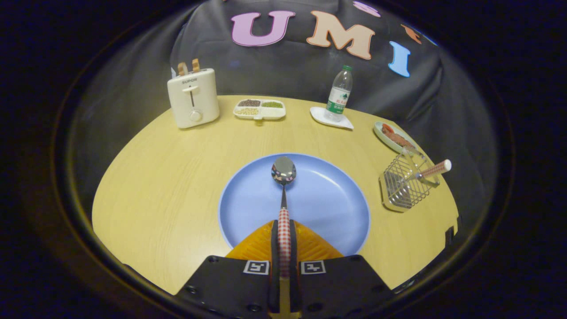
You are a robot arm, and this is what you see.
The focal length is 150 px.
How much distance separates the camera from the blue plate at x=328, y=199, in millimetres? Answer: around 215 mm
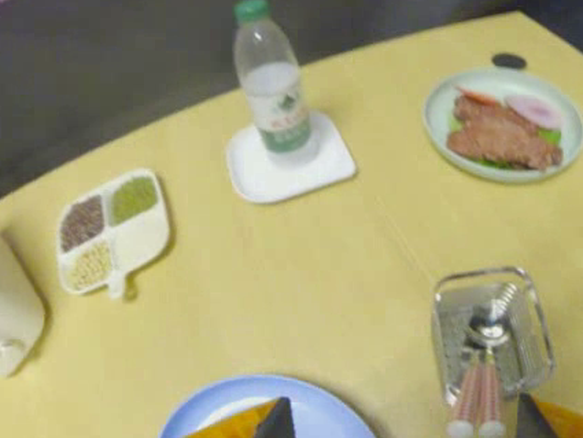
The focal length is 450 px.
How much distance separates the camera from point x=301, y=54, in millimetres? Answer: around 699 mm
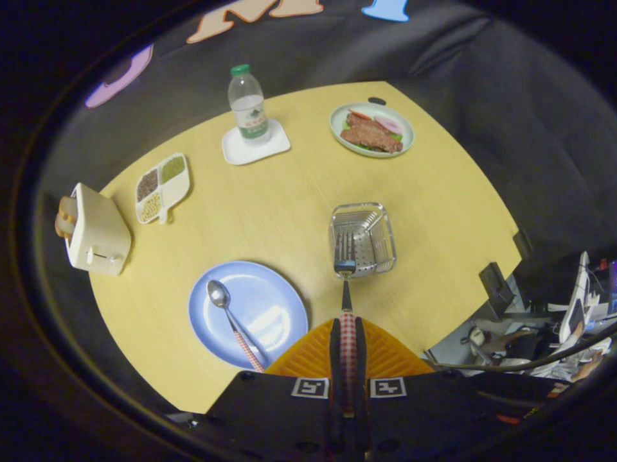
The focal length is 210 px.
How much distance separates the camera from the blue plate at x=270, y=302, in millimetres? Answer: around 321 mm
